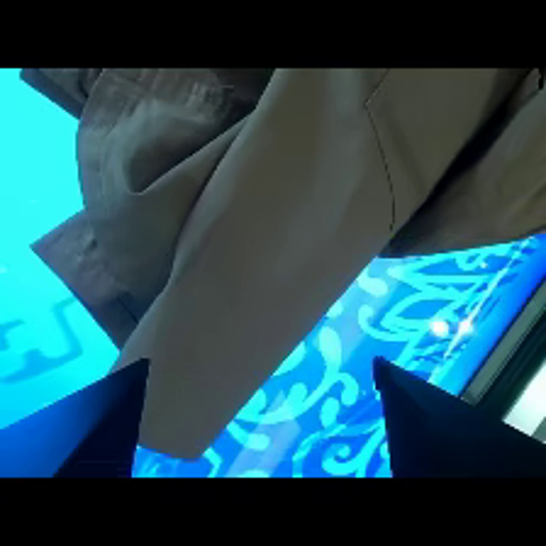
Could you estimate how far pixel (x=413, y=359) is from the camera? Reply in plain English. -> It's about 365 millimetres away.
Let me know the depth of pixel (x=515, y=391). Reply in plain English. -> That's 372 millimetres.
the depth at pixel (x=330, y=335)? Reply in plain English. -> Depth: 354 millimetres.
Depth reading at pixel (x=449, y=271)? Reply in plain English. -> 354 millimetres, roughly.
please estimate depth for pixel (x=357, y=359)
Reply in plain English. -> Roughly 360 millimetres from the viewpoint.
